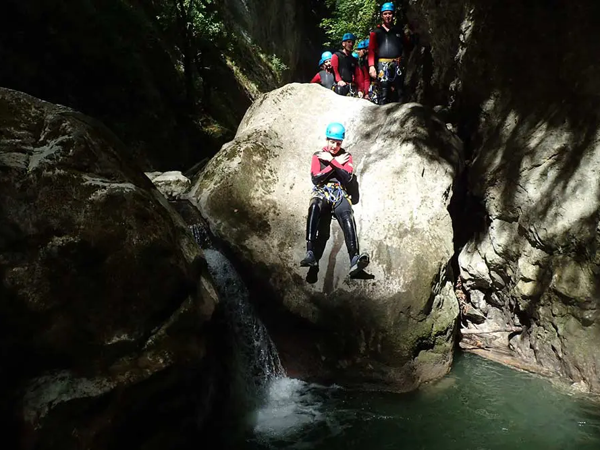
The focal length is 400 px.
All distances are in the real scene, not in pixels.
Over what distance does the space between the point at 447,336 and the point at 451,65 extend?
198 inches

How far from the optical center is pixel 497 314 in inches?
229

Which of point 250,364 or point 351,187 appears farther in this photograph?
point 351,187

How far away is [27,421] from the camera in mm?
2738

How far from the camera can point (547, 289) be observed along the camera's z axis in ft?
16.1

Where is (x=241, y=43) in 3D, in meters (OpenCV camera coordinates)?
(-2.47, -7.65, 16.76)

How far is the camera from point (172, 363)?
3.50 metres

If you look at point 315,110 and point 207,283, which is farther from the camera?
point 315,110

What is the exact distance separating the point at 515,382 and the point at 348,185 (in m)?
3.42

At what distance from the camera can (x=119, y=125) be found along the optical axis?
8739 mm

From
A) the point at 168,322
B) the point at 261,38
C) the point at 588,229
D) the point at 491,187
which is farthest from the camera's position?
the point at 261,38

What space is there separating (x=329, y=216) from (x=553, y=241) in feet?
9.43

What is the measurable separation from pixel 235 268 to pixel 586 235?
435 cm

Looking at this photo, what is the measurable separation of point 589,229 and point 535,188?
89 centimetres

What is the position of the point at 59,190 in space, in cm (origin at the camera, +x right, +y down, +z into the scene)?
(-191, -27, 320)

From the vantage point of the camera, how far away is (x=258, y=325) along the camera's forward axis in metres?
5.27

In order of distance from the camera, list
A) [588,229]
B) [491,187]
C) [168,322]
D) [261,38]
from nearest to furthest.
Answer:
[168,322] < [588,229] < [491,187] < [261,38]

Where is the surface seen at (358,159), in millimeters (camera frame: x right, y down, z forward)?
(950, -1056, 6360)

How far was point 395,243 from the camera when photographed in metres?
5.48

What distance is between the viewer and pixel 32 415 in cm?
275

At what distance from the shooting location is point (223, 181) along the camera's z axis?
571 cm

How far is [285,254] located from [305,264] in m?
0.49

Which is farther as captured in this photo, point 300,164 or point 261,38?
point 261,38
